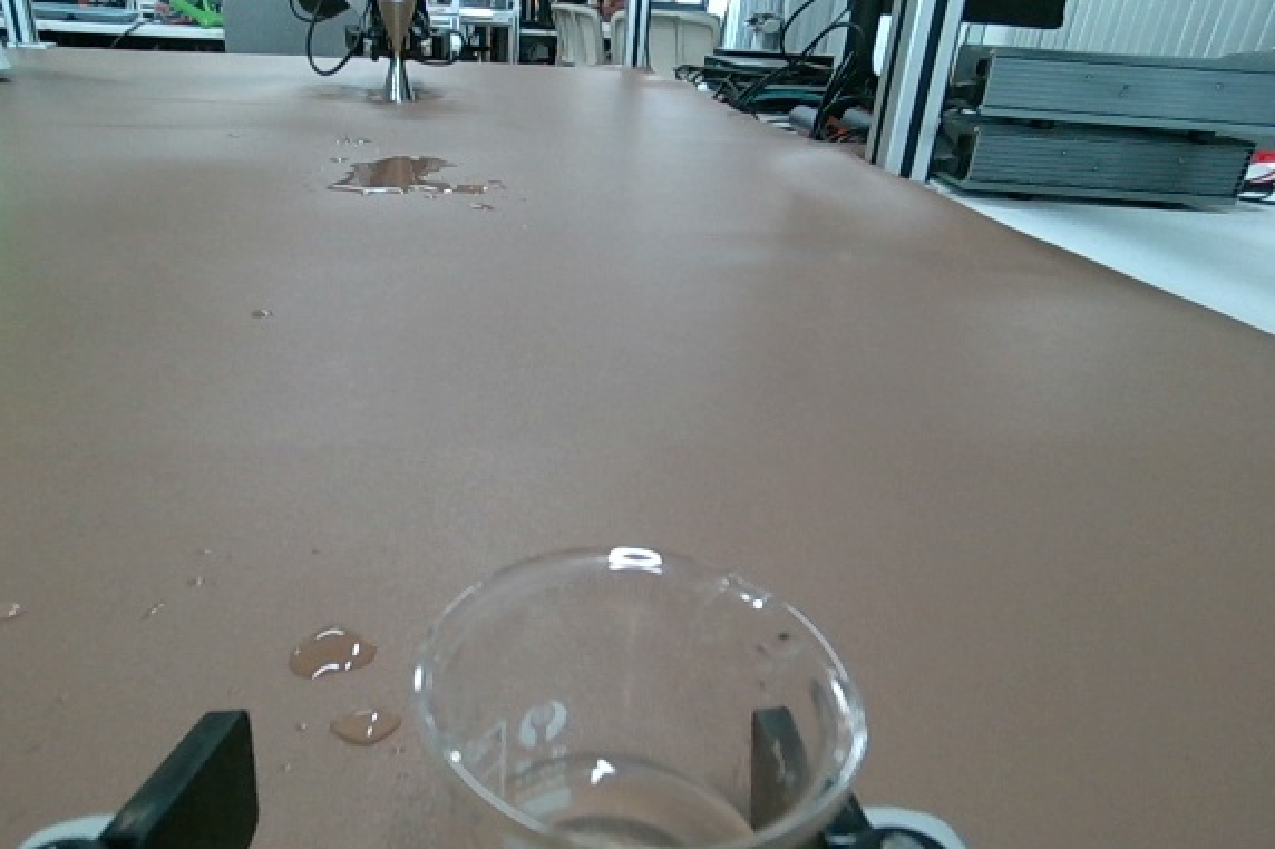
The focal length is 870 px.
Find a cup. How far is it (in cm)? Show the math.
Location: (643, 727)
Endpoints: (426, 743), (865, 743)
Span in the image = 865 − 426 = 439 px
Physical span ≈ 8.5 cm
Depth = focal length × physical span ÷ span in the image = 870 × 8.5 ÷ 439 = 16.8 cm
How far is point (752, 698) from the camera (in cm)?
17.9
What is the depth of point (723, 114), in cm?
113.9
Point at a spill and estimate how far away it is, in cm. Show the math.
Location: (335, 649)
Endpoints: (291, 660), (365, 642)
Span in the image = √((365 − 291)² + (660 − 642)²) = 76 px
Physical span ≈ 1.6 cm
Depth = focal length × physical span ÷ span in the image = 870 × 1.6 ÷ 76 = 18.3 cm
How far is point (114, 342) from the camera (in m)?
0.337
